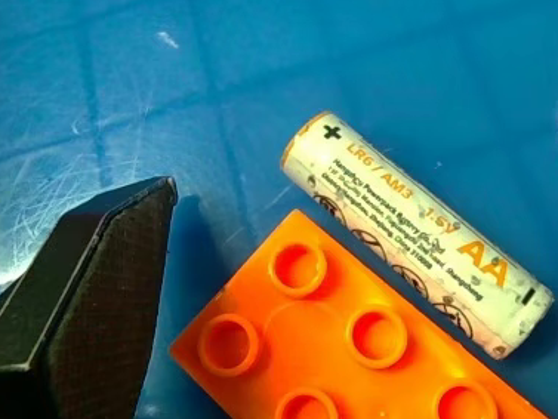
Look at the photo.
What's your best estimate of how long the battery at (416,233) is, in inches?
1.9 in
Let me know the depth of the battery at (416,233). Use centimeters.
9.6 cm
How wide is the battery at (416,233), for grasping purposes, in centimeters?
1.4 cm
